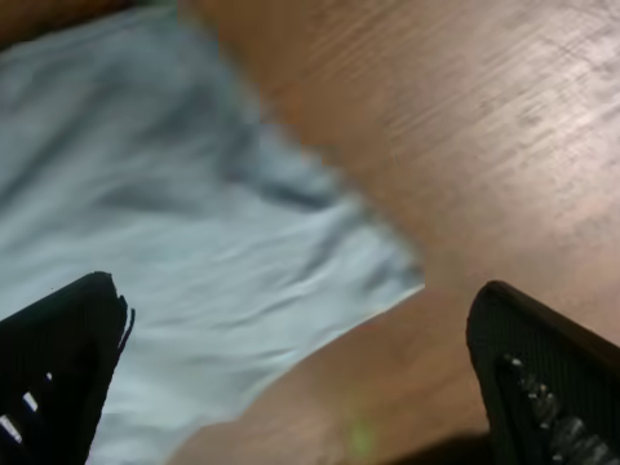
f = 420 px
<question>nearer the camera? the surface at (265, 229) or the surface at (439, 18)</question>
<answer>The surface at (439, 18)</answer>
<question>nearer the camera? the surface at (531, 150) or the surface at (503, 49)</question>
<answer>The surface at (503, 49)</answer>
<question>nearer the camera? the surface at (213, 70) or the T-shirt at (120, 221)</question>
<answer>The surface at (213, 70)</answer>
